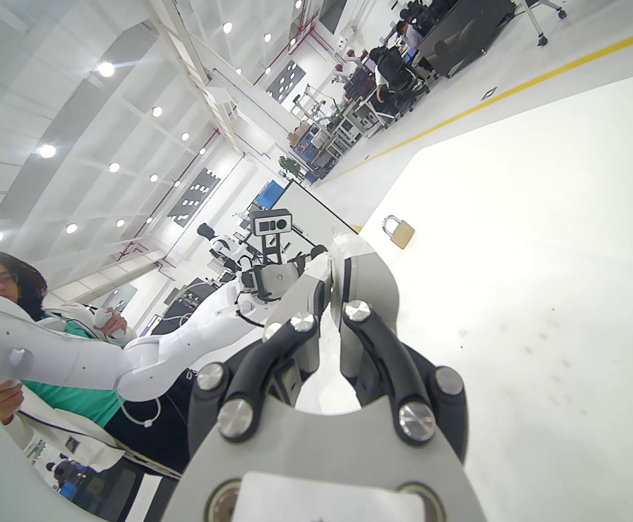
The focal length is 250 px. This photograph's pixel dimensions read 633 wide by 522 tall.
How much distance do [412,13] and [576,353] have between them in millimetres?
4852

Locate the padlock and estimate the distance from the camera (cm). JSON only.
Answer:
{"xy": [397, 230], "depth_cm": 45.9}

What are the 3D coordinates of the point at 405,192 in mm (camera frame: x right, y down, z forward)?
(224, -170, 588)

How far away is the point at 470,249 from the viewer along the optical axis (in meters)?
0.317

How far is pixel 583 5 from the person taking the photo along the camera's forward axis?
1.593 meters

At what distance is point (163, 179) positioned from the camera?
5795mm

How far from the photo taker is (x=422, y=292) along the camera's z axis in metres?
0.348

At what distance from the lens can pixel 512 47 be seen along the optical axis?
2.254m

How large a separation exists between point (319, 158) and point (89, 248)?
540.6cm

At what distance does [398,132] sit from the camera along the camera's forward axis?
150.04 inches

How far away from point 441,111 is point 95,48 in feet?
13.820

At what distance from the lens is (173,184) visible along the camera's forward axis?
6035 mm

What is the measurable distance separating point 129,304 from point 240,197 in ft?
12.010

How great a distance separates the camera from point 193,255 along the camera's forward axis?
241.05 inches

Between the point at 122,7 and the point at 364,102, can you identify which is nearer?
the point at 122,7

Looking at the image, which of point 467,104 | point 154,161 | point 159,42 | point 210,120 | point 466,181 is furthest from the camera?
point 210,120

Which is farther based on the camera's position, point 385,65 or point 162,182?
point 162,182

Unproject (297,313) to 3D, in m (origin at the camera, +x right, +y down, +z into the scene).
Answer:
(-0.005, 0.017, 0.086)
